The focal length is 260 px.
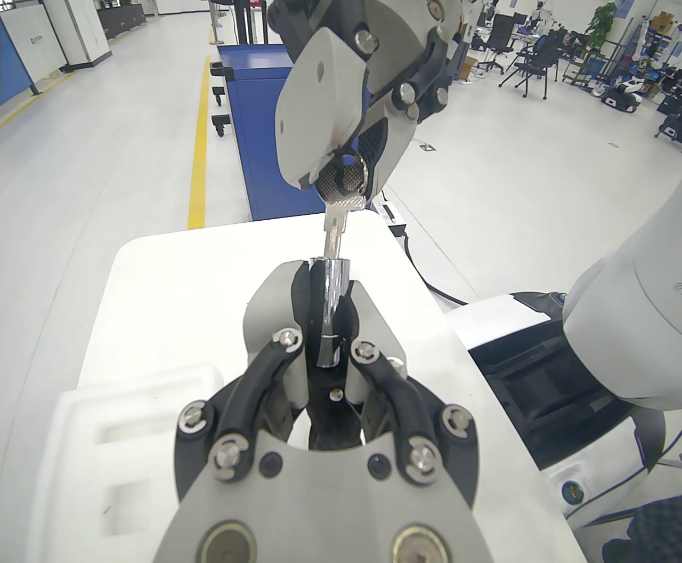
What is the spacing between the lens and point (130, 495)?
25.8 cm

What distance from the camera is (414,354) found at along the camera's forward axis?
409 millimetres

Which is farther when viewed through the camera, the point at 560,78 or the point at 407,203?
the point at 560,78

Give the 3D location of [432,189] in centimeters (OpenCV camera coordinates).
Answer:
(81.2, -73.6, 192.0)

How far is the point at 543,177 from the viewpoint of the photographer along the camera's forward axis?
214.4 cm

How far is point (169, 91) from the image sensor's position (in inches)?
117.92

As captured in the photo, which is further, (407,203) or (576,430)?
(407,203)

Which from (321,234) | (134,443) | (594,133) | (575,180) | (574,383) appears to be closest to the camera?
(134,443)

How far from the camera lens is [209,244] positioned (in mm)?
547

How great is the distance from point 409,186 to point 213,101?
248.5 cm

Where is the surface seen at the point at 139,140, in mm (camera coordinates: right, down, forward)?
(-1654, -1289, 2151)

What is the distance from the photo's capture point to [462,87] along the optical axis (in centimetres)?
383.1

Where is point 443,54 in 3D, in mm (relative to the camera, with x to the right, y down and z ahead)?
(52, -103, 106)

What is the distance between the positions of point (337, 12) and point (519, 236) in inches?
78.58

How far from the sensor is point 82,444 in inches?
11.03

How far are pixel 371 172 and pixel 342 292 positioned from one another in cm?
5.2

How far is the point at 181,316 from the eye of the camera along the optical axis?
43.6cm

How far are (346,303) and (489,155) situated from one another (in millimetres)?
3002

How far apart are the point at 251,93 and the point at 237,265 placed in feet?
2.24

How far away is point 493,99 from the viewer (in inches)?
139.70

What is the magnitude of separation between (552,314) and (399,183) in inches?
58.51

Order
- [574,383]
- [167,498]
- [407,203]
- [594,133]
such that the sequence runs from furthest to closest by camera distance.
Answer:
[594,133] > [407,203] > [574,383] > [167,498]

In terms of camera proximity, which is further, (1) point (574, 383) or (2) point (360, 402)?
(1) point (574, 383)
